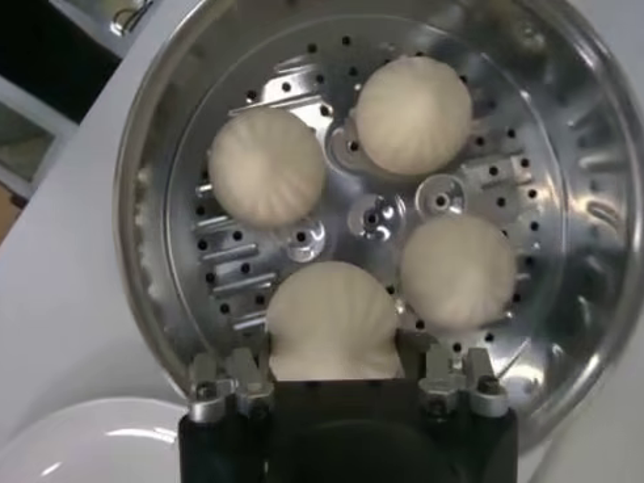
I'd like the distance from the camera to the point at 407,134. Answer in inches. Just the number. 10.5
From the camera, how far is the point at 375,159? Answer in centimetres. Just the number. 28.9
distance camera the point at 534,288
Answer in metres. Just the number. 0.299
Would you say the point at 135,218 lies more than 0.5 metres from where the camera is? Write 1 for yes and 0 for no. 0
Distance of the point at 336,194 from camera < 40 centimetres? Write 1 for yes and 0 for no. 1
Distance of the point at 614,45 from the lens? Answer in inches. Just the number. 18.9
